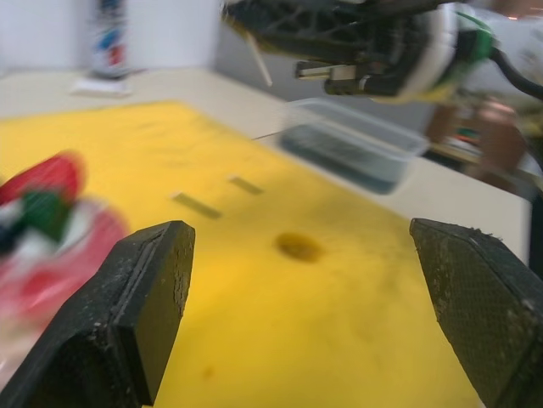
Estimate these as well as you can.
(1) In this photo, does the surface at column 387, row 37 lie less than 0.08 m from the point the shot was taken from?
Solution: No
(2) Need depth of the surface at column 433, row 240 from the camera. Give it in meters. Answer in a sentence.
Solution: Along the camera's viewing axis, the surface at column 433, row 240 is 0.087 m out.
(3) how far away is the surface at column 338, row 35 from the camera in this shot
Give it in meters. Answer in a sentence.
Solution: The surface at column 338, row 35 is at a depth of 0.158 m.
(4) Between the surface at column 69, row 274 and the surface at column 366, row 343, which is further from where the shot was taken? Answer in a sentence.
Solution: Of the surface at column 366, row 343 and the surface at column 69, row 274, the camera is farther from the surface at column 366, row 343.
